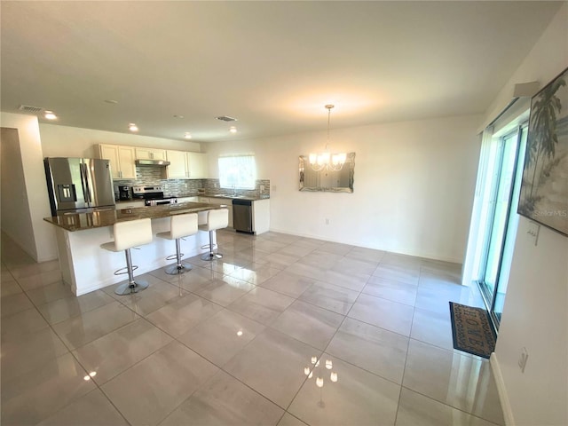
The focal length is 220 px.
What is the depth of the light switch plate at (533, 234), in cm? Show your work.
Edges: (537, 223), (534, 245)
True size ≈ 14.4 cm
Size in the image = √((537 − 534)² + (245 − 223)²) = 22 px
Distance from the camera = focal length × true size ÷ size in the image = 220 × 14.4 ÷ 22 = 144.0 cm
